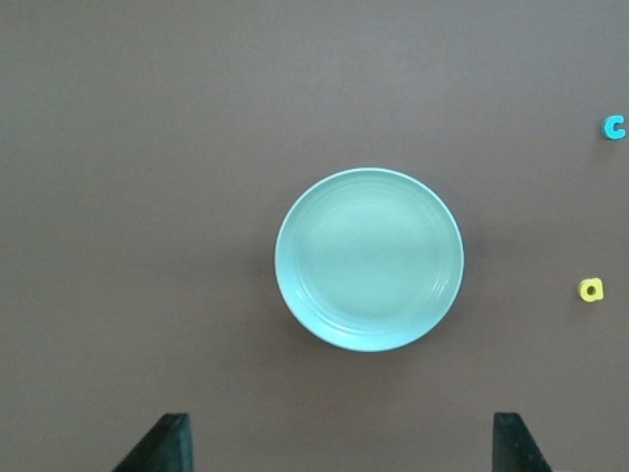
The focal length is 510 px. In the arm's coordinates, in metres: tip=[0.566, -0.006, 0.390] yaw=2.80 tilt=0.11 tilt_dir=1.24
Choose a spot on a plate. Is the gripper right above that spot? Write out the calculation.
Plate: pixel (369, 244)
Spot straight below the gripper: (365, 219)
Offset right in the image ≈ 0.004 m
Offset up in the image ≈ -0.028 m
Image right, in the arm's axes = (cos(yaw), sin(yaw)) = (cos(2.80), sin(2.80)) = (-0.942, 0.335)
Image up, in the arm's axes = (-sin(yaw), cos(yaw)) = (-0.335, -0.942)
Move = offset right * image right + offset up * image up = 0.004 * (-0.942, 0.335) + (-0.028) * (-0.335, -0.942) = (0.006, 0.028) m
New position = tip + move = (0.566, -0.006) + (0.006, 0.028) = (0.572, 0.022) m
Distance to move = sqrt(0.006^2 + 0.028^2) = 0.029 m
Lined up (within 0.02 m)? 0.029 >= 0.02, so no
